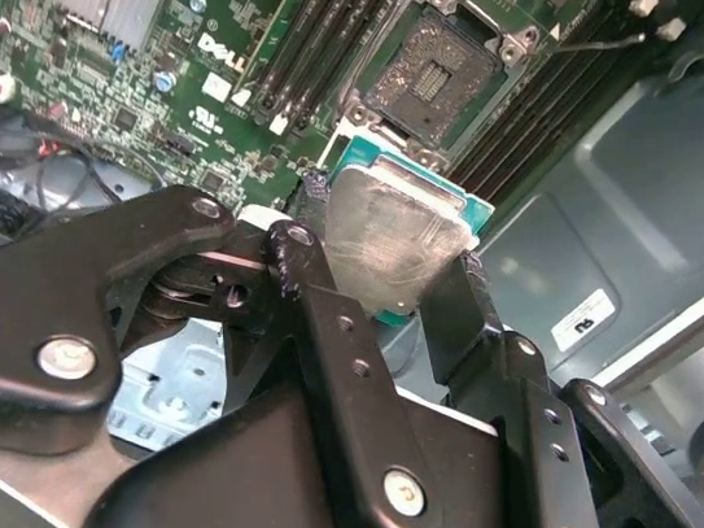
### Which sits closer to the camera, the empty socket at [437, 75] or pixel [135, 426], in this frame?
The empty socket at [437, 75].

### How far is pixel [451, 476] from where the picture was taken? A rough figure will do. Don't use digits.
Eight centimetres.

### Which is closer to where the photo was taken from, pixel [70, 283] or the cpu at [393, 223]?
Pixel [70, 283].

### What is the distance between the camera and pixel [333, 302]? A rough figure will do. Don't use digits.
Nine centimetres.

